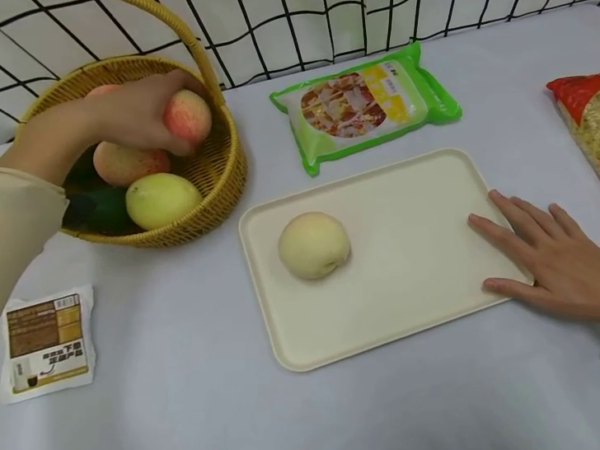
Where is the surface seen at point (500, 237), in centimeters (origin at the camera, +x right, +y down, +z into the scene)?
(22.5, 1.7, 42.5)

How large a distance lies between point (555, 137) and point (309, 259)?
37.3 cm

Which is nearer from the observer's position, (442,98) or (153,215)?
(153,215)

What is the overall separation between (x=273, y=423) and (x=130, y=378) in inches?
6.18

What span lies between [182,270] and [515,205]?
393 millimetres

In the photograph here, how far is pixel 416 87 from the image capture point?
49.7 cm

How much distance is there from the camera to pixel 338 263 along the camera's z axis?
444 millimetres

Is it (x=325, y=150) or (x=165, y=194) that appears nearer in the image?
(x=165, y=194)

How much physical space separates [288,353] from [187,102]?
1.039ft

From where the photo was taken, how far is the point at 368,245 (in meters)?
0.462

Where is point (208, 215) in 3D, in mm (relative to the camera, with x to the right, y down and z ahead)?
(-98, -13, 467)

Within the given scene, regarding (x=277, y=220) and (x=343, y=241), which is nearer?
(x=343, y=241)

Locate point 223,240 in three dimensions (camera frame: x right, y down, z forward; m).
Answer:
(-0.088, 0.020, 0.501)

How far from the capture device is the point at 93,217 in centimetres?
50.0

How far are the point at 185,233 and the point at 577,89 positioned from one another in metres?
0.519

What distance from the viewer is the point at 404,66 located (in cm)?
51.6

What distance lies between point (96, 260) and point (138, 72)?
0.260m

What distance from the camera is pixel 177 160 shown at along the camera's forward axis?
528 mm

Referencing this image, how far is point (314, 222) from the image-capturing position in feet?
1.406

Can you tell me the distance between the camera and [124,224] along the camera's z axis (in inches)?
20.63

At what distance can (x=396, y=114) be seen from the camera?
49.2cm
